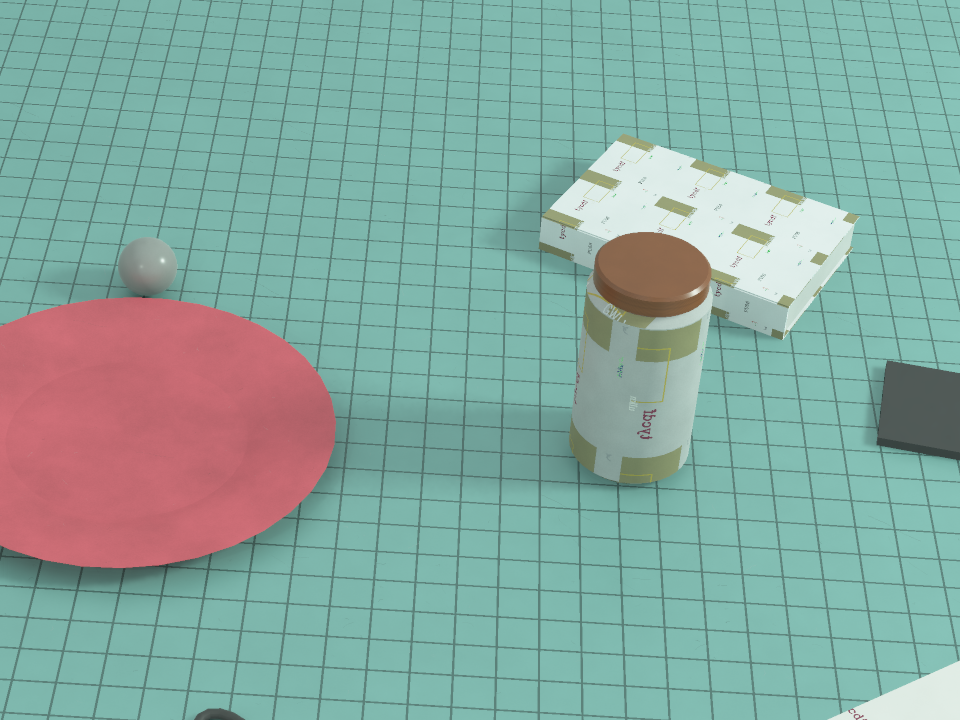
Determine whether the jar is narrower than 0.1 m.
yes

Determine whether the ball is narrower than 0.07 m.
yes

Give me the range from the camera to the jar.
1.39 m

